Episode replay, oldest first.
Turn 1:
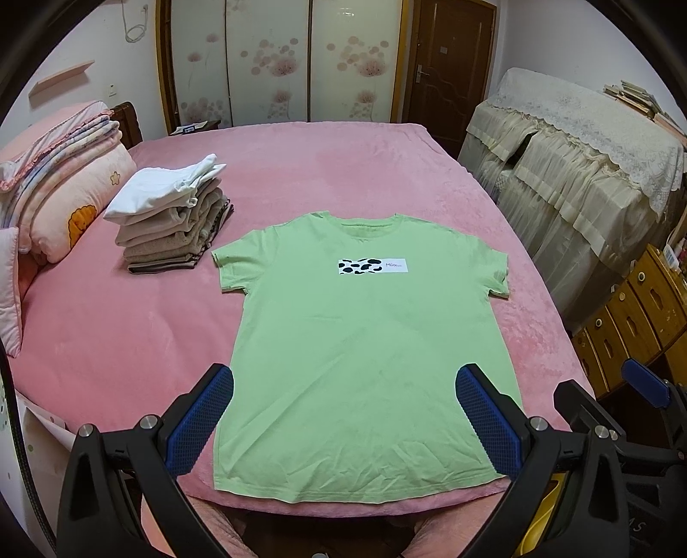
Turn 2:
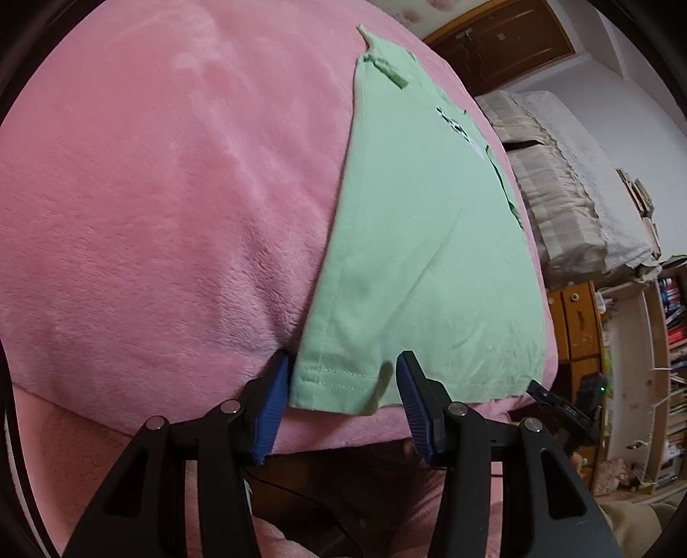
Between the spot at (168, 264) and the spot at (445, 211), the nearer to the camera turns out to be the spot at (168, 264).
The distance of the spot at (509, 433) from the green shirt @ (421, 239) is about 0.13 metres.
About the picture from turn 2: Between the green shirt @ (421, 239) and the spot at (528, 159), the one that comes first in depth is the green shirt @ (421, 239).
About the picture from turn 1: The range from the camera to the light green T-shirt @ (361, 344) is 0.41 metres.
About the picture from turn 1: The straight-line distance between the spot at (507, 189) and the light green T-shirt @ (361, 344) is 1.34 metres.
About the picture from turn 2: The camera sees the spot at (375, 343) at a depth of 0.12 metres.
